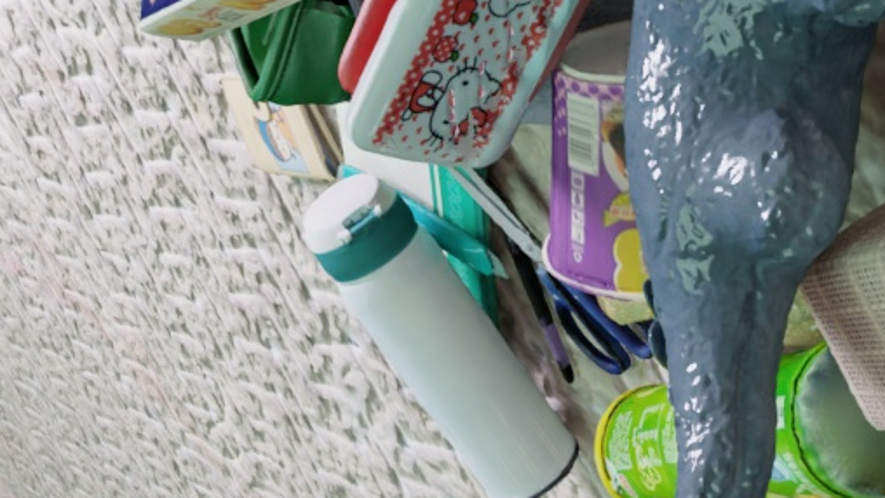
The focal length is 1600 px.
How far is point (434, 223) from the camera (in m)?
0.97
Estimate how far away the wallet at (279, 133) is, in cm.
111.3
